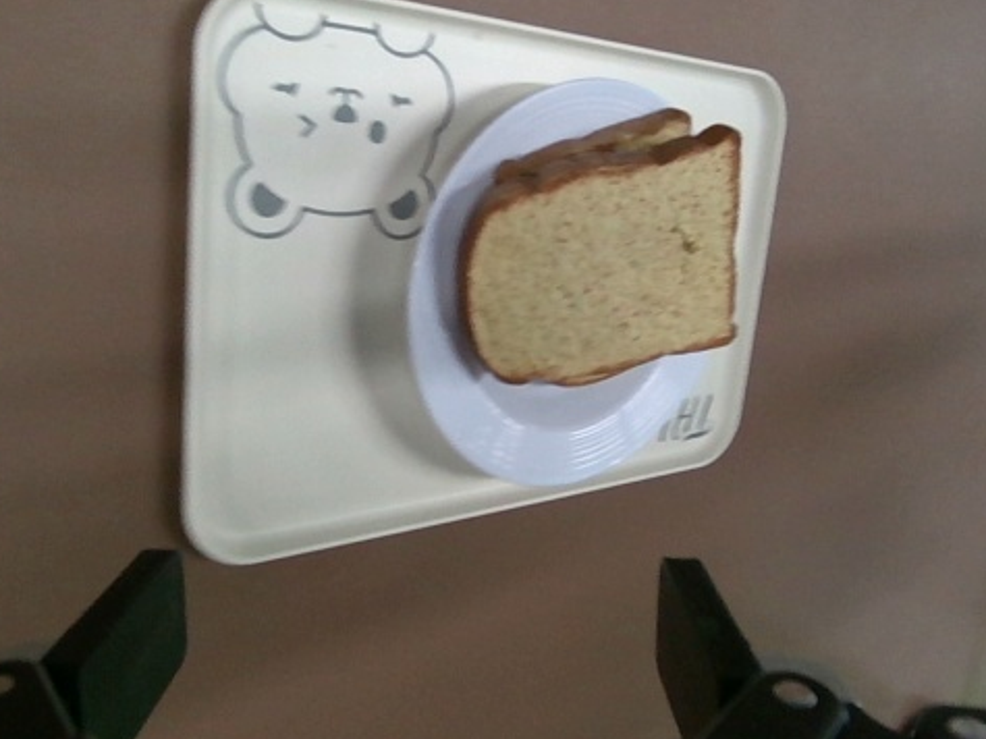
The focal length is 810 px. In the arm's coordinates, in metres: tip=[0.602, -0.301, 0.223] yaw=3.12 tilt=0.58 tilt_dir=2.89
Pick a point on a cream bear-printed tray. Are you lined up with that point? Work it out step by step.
Cream bear-printed tray: at (339, 98)
Going straight down, the gripper lands at: (170, 347)
Offset right in the image ≈ 0.085 m
Offset up in the image ≈ 0.106 m
Image right, in the arm's axes = (cos(yaw), sin(yaw)) = (cos(3.12), sin(3.12)) = (-1.000, 0.022)
Image up, in the arm's axes = (-sin(yaw), cos(yaw)) = (-0.022, -1.000)
Move = offset right * image right + offset up * image up = 0.085 * (-1.000, 0.022) + 0.106 * (-0.022, -1.000) = (-0.087, -0.104) m
New position = tip + move = (0.602, -0.301) + (-0.087, -0.104) = (0.515, -0.405) m
Length of the move = sqrt((-0.087)^2 + (-0.104)^2) = 0.136 m
Lined up (within 0.02 m)? 0.136 >= 0.02, so no
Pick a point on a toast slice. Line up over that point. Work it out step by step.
Toast slice: at (598, 252)
Going straight down, the gripper lands at: (170, 347)
Offset right in the image ≈ 0.183 m
Offset up in the image ≈ 0.032 m
Image right, in the arm's axes = (cos(yaw), sin(yaw)) = (cos(3.12), sin(3.12)) = (-1.000, 0.022)
Image up, in the arm's axes = (-sin(yaw), cos(yaw)) = (-0.022, -1.000)
Move = offset right * image right + offset up * image up = 0.183 * (-1.000, 0.022) + 0.032 * (-0.022, -1.000) = (-0.184, -0.028) m
New position = tip + move = (0.602, -0.301) + (-0.184, -0.028) = (0.418, -0.329) m
Length of the move = sqrt((-0.184)^2 + (-0.028)^2) = 0.186 m
Lined up already (within 0.02 m)? 0.186 >= 0.02, so no
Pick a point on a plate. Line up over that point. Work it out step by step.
Plate: at (530, 434)
Going straight down, the gripper lands at: (170, 347)
Offset right in the image ≈ 0.182 m
Offset up in the image ≈ -0.077 m
Image right, in the arm's axes = (cos(yaw), sin(yaw)) = (cos(3.12), sin(3.12)) = (-1.000, 0.022)
Image up, in the arm's axes = (-sin(yaw), cos(yaw)) = (-0.022, -1.000)
Move = offset right * image right + offset up * image up = 0.182 * (-1.000, 0.022) + (-0.077) * (-0.022, -1.000) = (-0.180, 0.081) m
New position = tip + move = (0.602, -0.301) + (-0.180, 0.081) = (0.422, -0.220) m
Length of the move = sqrt((-0.180)^2 + 0.081^2) = 0.197 m
Lined up already (within 0.02 m)? 0.197 >= 0.02, so no
